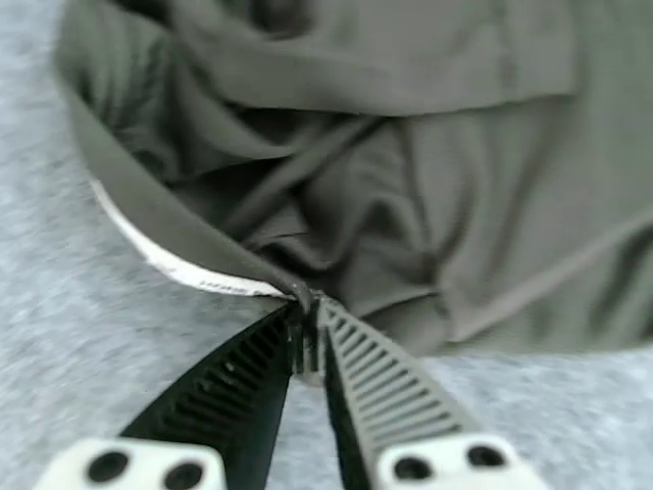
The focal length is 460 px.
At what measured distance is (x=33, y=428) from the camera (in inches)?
5.59

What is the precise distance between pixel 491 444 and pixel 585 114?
4.12 inches

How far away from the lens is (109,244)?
0.140 m

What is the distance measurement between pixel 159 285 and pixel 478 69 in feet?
0.369

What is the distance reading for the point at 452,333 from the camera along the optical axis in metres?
0.129

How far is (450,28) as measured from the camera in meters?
0.132

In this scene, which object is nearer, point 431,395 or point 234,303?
point 431,395

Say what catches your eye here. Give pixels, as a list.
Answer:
- pale-edged hem [183,266]

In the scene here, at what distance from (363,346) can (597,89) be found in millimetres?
104

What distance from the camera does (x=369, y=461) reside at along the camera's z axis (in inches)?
2.89

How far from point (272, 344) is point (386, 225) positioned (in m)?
0.047

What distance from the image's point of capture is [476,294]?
129 millimetres

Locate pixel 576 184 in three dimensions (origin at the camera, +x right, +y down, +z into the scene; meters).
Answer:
(0.074, -0.016, 0.133)

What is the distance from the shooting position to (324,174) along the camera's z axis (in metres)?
0.134

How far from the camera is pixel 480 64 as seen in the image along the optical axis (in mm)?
132

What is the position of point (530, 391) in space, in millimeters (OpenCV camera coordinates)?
(67, 47, 147)

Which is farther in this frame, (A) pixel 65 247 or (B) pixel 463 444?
(A) pixel 65 247
